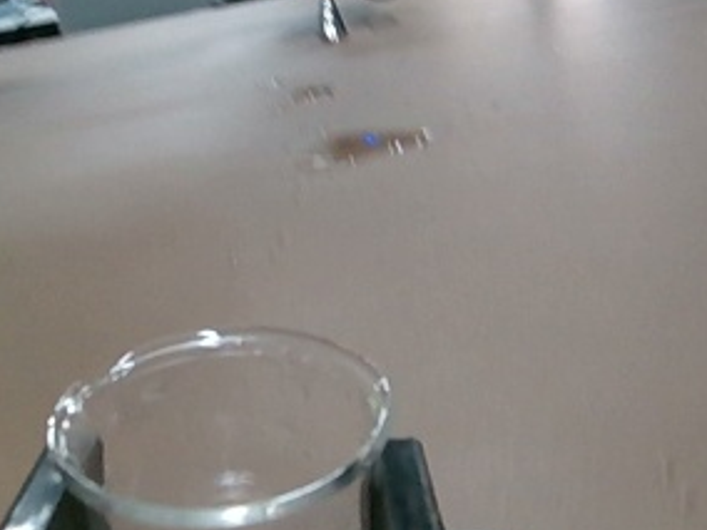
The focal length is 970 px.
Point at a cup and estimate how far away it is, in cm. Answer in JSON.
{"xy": [220, 456], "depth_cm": 16.8}
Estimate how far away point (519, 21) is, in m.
1.060
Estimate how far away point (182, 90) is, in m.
1.003
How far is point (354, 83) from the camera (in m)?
0.876
